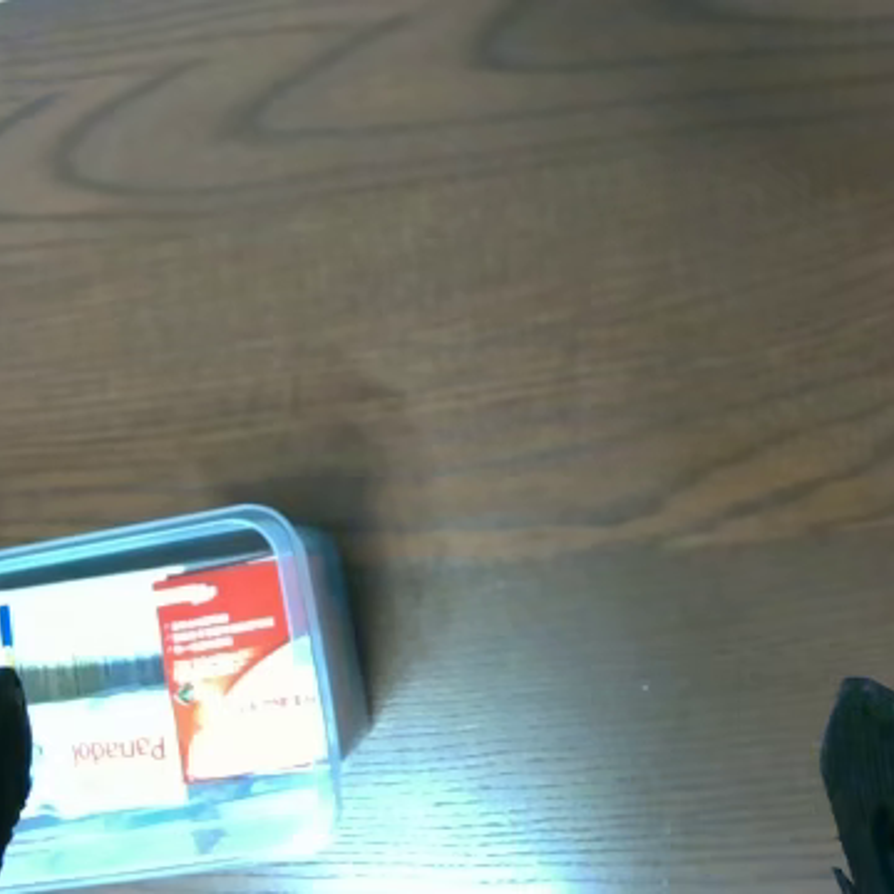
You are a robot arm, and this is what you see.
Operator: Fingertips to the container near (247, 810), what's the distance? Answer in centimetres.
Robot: 28.9
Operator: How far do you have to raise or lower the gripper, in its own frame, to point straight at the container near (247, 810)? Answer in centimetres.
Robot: 21.6 down
